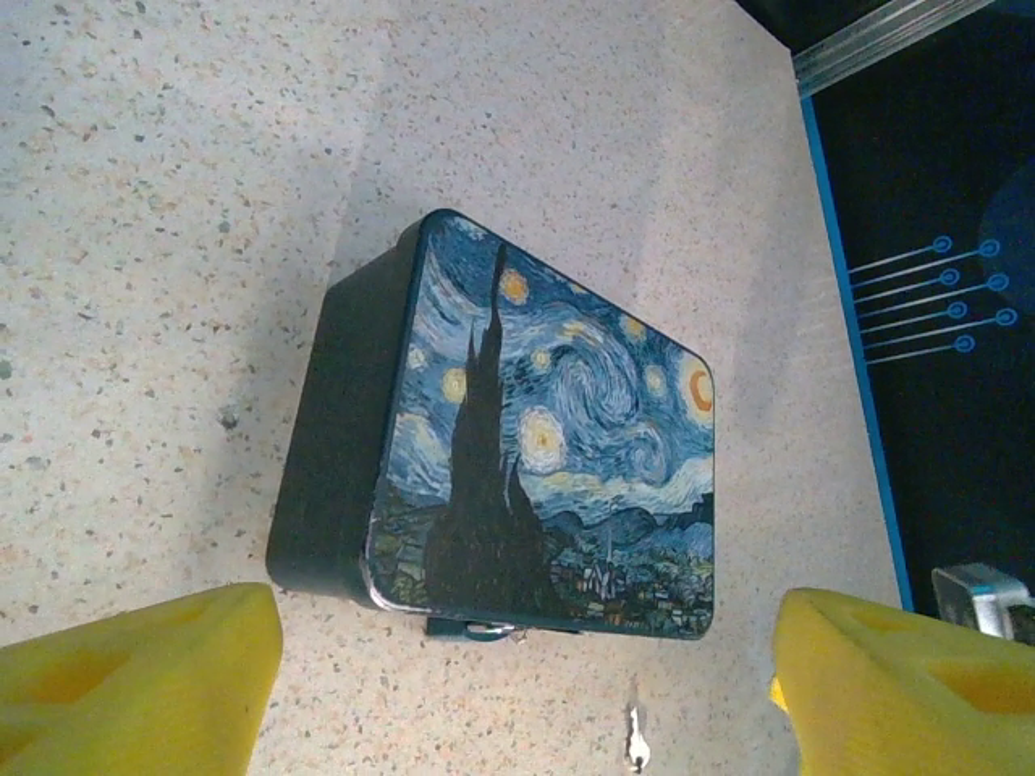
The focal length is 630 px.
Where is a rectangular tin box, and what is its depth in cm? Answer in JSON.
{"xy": [550, 453], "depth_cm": 22.1}
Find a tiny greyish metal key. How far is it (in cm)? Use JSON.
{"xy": [637, 742], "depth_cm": 33.3}
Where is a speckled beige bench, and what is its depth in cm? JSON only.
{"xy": [196, 178], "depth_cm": 22.9}
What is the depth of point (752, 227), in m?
0.558
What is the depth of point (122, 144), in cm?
21.4
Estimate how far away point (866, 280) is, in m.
0.728
